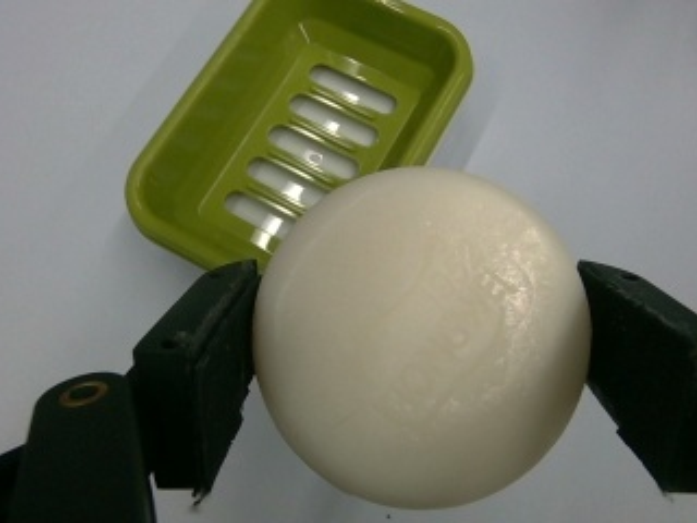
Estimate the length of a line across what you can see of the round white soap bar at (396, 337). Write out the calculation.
Real size: about 5.9 cm
Opposite edges: (255, 337), (589, 337)
Size in the image = 589 - 255 = 334 px
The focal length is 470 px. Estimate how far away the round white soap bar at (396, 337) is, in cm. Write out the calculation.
Distance = focal length * real size / size in the image = 470 * 5.9 / 334 = 8.3 cm
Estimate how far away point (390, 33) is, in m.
0.202
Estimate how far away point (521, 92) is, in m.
0.221
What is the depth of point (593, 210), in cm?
20.6
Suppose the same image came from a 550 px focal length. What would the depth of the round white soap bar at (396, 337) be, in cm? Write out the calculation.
Distance = focal length * real size / size in the image = 550 * 5.9 / 334 = 9.7 cm
